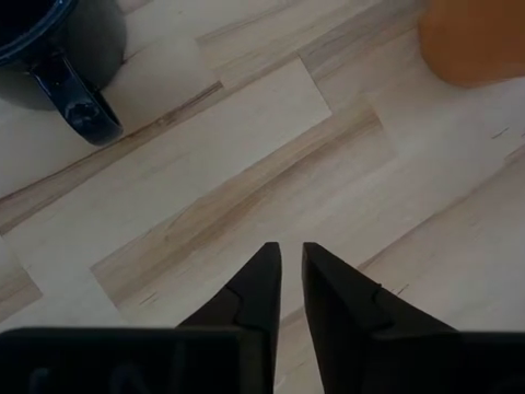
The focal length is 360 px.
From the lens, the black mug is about 121 mm away.
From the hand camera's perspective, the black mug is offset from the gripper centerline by 63 mm up.
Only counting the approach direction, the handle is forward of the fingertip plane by 54 mm.
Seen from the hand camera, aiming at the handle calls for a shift up.
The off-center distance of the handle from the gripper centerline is 85 mm to the left.
